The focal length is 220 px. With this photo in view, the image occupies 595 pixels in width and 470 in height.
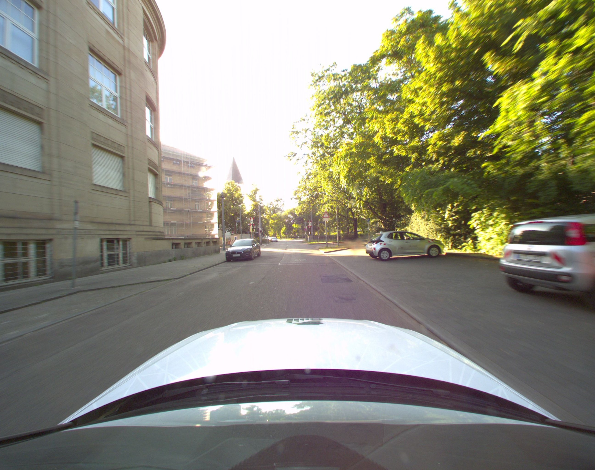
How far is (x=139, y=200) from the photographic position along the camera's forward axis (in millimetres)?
12132

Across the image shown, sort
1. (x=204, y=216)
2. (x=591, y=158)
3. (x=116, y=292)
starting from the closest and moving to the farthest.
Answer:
(x=591, y=158) → (x=116, y=292) → (x=204, y=216)

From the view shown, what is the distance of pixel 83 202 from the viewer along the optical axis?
921cm

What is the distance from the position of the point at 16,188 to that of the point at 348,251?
1726 cm

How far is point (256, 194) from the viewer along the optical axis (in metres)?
62.1

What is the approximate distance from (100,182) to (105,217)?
5.33ft

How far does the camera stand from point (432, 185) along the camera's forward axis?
9.02m

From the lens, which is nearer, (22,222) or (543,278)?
(543,278)

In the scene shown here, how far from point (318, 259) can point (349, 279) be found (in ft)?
21.2

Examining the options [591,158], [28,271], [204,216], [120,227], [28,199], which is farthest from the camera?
[204,216]

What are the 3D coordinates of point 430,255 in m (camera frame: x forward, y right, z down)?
(11.40, 6.62, 1.11)

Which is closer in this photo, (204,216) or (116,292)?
(116,292)

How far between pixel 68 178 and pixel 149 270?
478 centimetres

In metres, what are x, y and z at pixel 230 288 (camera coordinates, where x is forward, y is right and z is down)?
(6.79, -2.16, 1.64)

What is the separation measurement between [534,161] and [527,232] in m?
4.46

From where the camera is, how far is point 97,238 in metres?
9.65

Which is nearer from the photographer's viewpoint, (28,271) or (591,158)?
(591,158)

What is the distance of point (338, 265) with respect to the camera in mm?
10892

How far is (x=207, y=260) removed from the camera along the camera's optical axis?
15001 mm

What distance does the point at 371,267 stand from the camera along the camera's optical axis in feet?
31.7

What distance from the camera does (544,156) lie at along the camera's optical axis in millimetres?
6965

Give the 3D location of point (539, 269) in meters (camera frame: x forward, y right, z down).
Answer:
(4.12, 4.40, 0.65)

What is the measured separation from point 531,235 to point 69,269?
46.1 ft
